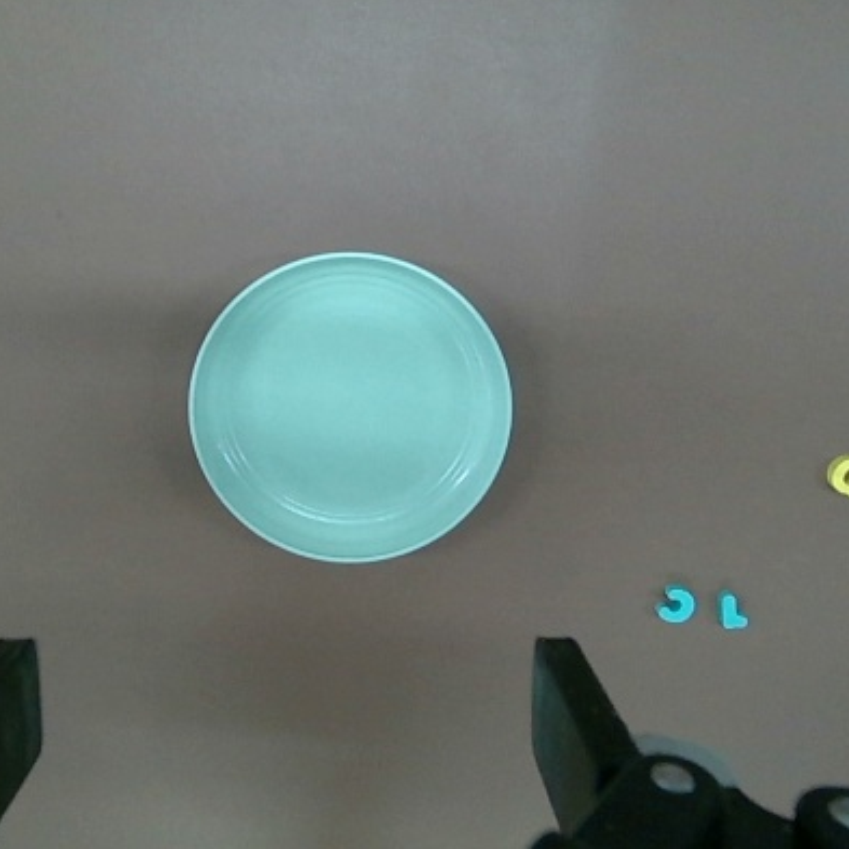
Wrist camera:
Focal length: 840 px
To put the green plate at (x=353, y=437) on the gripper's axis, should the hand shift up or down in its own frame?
down
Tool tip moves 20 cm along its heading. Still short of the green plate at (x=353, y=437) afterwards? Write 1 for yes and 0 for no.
1
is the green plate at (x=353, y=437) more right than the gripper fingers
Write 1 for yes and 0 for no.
1
